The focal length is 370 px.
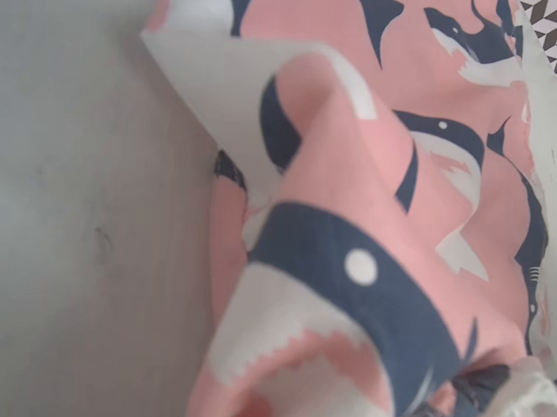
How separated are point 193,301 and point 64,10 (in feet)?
0.248

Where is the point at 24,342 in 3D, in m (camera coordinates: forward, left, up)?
(0.084, 0.054, -0.028)

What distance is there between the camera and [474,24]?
21.9 cm

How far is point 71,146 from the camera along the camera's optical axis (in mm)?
101

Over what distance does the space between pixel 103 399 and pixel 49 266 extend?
32 millimetres

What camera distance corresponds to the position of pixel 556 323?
1.077ft

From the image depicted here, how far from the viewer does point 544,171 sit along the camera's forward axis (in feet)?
1.281

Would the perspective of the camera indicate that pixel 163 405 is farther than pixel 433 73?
No

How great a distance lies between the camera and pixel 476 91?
200mm

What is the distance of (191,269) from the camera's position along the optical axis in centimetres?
11.2

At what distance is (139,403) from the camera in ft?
0.308

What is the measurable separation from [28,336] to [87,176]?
3.7cm

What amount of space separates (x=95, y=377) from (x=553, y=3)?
60.3 cm

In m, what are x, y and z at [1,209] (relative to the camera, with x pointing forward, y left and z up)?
(0.089, 0.058, -0.001)

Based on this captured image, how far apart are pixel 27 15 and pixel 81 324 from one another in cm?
6.9

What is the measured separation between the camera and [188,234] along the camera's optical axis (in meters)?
0.114

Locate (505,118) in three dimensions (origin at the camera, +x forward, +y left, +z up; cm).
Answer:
(21.6, -13.7, 5.0)

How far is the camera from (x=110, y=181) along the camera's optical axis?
0.104 meters
